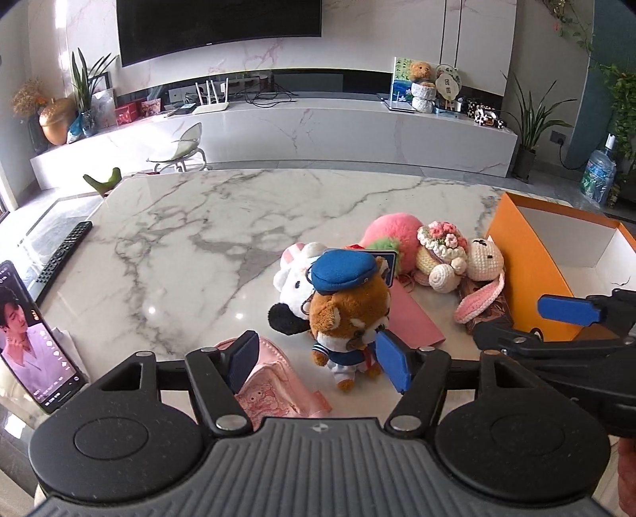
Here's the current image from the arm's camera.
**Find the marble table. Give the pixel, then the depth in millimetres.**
(190, 223), 458 mm

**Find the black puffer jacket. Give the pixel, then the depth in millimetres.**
not found

